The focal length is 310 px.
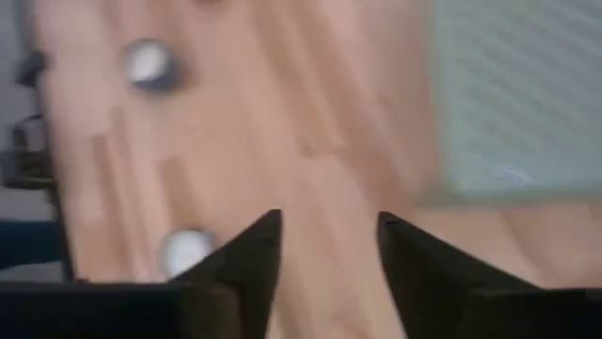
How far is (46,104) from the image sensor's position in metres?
0.43

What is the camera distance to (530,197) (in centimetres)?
28.2

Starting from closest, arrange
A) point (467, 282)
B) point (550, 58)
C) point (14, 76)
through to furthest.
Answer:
point (467, 282)
point (550, 58)
point (14, 76)

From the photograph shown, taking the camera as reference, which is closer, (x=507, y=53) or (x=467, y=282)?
(x=467, y=282)

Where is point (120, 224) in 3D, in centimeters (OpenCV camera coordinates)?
(-22.2, 6.7, 37.6)

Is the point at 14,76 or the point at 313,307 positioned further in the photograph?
the point at 14,76

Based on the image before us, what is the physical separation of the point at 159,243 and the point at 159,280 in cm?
4.2

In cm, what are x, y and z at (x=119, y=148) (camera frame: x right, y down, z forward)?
(-23.3, -2.9, 39.3)

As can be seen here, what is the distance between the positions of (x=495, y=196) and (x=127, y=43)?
48.5 cm

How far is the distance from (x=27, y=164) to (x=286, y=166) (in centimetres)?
32.9

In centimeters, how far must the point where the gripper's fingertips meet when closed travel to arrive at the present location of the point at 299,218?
22.0

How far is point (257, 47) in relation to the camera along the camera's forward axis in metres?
0.37

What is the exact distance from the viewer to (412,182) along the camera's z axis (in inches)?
12.09

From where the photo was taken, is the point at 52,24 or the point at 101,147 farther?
the point at 52,24

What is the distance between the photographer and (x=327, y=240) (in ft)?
1.04

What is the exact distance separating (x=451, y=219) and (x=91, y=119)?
1.509ft

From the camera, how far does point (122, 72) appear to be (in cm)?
41.2

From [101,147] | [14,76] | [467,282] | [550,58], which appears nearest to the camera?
[467,282]

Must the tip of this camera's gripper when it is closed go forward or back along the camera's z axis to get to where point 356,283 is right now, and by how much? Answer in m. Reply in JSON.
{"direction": "forward", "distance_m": 0.195}

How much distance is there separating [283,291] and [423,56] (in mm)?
289

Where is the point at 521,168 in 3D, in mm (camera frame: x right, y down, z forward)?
(209, -2, 287)

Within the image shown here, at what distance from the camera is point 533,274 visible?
0.27m

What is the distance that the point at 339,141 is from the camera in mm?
330

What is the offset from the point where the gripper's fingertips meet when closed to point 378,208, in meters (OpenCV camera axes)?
(0.069, 0.020, 0.201)

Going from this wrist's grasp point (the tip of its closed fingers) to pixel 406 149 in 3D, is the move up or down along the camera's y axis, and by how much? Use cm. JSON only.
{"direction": "up", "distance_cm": 4.0}

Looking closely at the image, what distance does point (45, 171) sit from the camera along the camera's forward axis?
398 millimetres
